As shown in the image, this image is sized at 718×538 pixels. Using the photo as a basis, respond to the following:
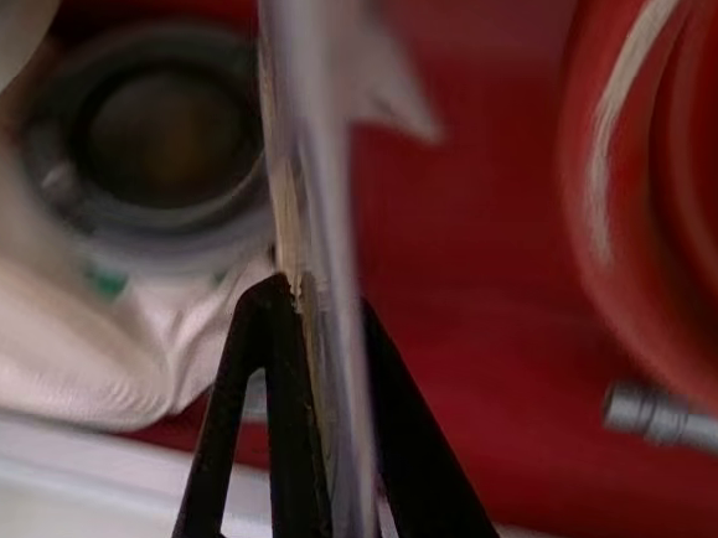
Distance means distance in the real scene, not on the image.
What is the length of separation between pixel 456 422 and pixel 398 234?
0.13m

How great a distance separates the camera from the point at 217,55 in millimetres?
314

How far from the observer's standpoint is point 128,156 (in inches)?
11.54

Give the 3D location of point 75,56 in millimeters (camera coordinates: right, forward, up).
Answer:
(-108, 299, 81)

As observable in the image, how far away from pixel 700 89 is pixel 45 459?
0.41m

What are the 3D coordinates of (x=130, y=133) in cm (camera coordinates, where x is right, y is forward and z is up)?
(-8.7, 29.8, 5.2)

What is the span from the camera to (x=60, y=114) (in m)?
0.29

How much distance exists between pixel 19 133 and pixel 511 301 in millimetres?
346

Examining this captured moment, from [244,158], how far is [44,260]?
0.09 meters

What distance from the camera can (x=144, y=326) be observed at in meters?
0.36

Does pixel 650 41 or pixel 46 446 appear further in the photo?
pixel 46 446

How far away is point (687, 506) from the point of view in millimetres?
487

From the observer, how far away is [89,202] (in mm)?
280

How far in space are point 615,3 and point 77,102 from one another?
205 mm

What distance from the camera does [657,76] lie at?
0.550 feet

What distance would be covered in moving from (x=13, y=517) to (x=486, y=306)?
12.98 inches

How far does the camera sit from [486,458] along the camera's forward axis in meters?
0.51

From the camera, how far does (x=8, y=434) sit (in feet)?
1.53

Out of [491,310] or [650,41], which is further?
[491,310]

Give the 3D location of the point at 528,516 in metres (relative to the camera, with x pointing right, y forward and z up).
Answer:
(0.099, 0.491, -0.148)
